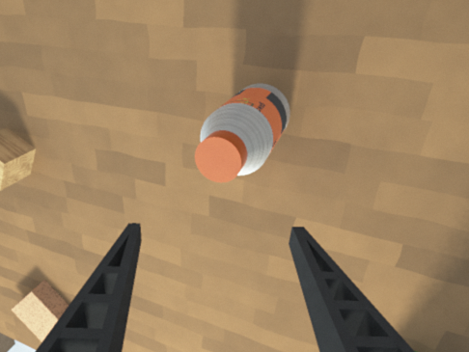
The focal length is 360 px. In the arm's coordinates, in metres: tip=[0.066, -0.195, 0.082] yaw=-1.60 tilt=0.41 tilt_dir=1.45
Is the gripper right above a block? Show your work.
Block: pixel (2, 158)
Going straight down, the gripper lands at: (292, 113)
Error right in the picture ≈ -0.303 m
Error up in the picture ≈ -0.084 m
Picture right, in the arm's axes = (cos(yaw), sin(yaw)) = (cos(-1.60), sin(-1.60)) = (-0.029, -1.000)
Picture up, in the arm's axes = (-sin(yaw), cos(yaw)) = (1.000, -0.029)
Move = error right * picture right + error up * picture up = -0.303 * (-0.029, -1.000) + (-0.084) * (1.000, -0.029) = (-0.075, 0.305) m
Goal = tip + move = (0.066, -0.195) + (-0.075, 0.305) = (-0.009, 0.110) m
Distance to move = sqrt((-0.075)^2 + 0.305^2) = 0.314 m
Lined up (within 0.02 m)? 0.314 >= 0.02, so no
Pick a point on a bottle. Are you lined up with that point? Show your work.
Bottle: pixel (241, 133)
Going straight down, the gripper lands at: (292, 113)
Error right in the picture ≈ -0.017 m
Error up in the picture ≈ 0.009 m (measured parallel to the ground, though from here the point appears below the landing spot)
Picture right, in the arm's axes = (cos(yaw), sin(yaw)) = (cos(-1.60), sin(-1.60)) = (-0.029, -1.000)
Picture up, in the arm's axes = (-sin(yaw), cos(yaw)) = (1.000, -0.029)
Move = error right * picture right + error up * picture up = -0.017 * (-0.029, -1.000) + 0.009 * (1.000, -0.029) = (0.009, 0.017) m
Goal = tip + move = (0.066, -0.195) + (0.009, 0.017) = (0.075, -0.178) m
Distance to move = sqrt(0.009^2 + 0.017^2) = 0.019 m
Lined up (within 0.02 m)? 0.019 < 0.02, so yes
